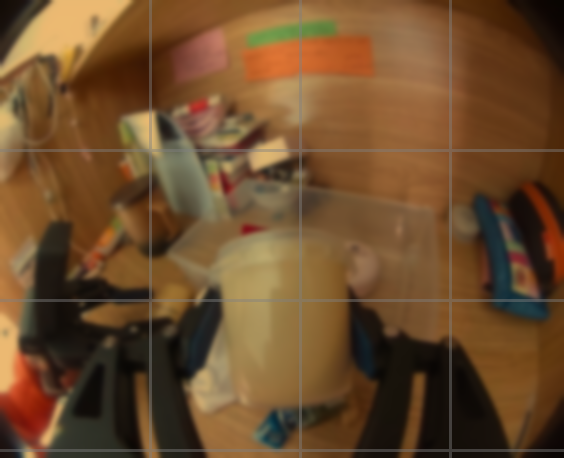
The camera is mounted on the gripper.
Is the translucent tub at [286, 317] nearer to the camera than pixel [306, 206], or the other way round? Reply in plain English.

From the camera's viewpoint, the closer of pixel [306, 206] and the translucent tub at [286, 317] is the translucent tub at [286, 317].

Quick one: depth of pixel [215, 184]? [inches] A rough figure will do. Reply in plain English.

Measured from the camera, pixel [215, 184] is 12 in away.

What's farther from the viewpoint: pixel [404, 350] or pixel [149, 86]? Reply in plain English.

Ranking pixel [404, 350] and pixel [149, 86] by depth, the farther comes out as pixel [149, 86].

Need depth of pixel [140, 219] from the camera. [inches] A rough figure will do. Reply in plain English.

Pixel [140, 219] has a depth from the camera of 10 in.

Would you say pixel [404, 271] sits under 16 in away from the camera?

yes

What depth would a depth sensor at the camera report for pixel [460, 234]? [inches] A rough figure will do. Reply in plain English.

The z-distance from the camera to pixel [460, 234] is 9 in.

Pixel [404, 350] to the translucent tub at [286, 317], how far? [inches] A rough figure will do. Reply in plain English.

Pixel [404, 350] and the translucent tub at [286, 317] sit about 2 in from each other.

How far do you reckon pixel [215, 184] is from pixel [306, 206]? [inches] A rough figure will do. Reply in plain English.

A string stretched from pixel [215, 184] to pixel [306, 206] would measure 6 in.

